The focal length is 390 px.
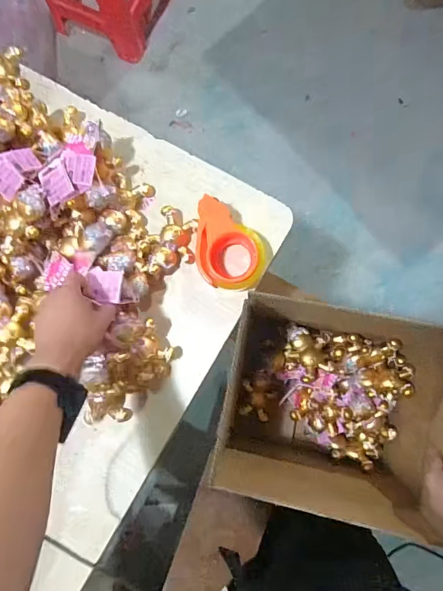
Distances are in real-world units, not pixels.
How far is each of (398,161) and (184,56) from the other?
2.822 ft

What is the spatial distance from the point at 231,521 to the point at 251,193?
0.68 metres

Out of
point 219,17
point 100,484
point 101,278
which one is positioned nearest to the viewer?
point 101,278

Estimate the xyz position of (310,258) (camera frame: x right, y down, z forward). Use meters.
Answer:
(0.312, -0.131, 1.356)

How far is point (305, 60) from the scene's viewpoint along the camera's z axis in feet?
4.48

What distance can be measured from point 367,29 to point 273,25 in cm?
33.7

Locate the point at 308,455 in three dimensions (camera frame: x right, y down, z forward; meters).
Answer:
(0.185, 0.339, 0.821)

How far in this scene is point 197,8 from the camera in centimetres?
148.5

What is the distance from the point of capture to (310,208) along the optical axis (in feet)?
4.41

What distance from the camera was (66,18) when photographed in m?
1.41

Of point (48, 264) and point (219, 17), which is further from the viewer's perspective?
point (219, 17)

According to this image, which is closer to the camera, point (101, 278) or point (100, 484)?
point (101, 278)

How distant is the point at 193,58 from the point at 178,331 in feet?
3.93

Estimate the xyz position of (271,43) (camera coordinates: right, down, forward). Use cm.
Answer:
(18.2, -92.7, 142.6)

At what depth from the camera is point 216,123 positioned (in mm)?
1387

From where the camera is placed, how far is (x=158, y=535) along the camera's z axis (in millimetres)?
1238

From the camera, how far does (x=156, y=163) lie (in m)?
0.69

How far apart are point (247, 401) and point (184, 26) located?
54.82 inches

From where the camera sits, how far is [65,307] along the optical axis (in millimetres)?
472

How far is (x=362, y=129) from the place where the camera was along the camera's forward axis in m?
1.36

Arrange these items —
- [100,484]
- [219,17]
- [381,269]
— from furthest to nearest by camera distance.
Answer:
1. [219,17]
2. [381,269]
3. [100,484]

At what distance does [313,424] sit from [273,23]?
1447mm

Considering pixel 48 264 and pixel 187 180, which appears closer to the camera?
pixel 48 264
